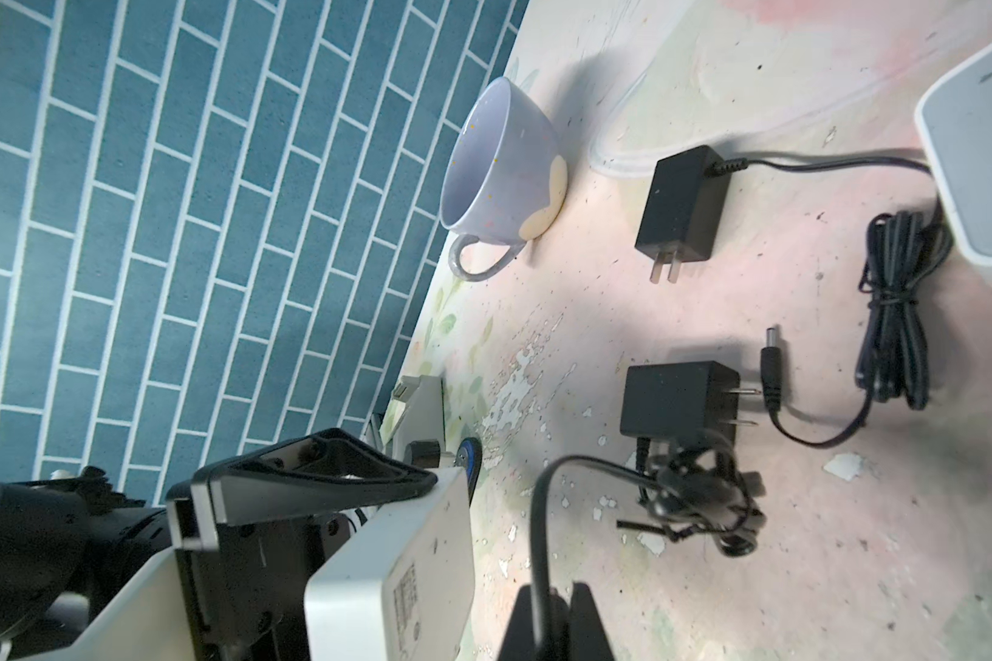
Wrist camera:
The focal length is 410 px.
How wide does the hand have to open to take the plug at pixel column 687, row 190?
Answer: 4.0 centimeters.
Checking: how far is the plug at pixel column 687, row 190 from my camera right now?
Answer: 21.2 centimeters.
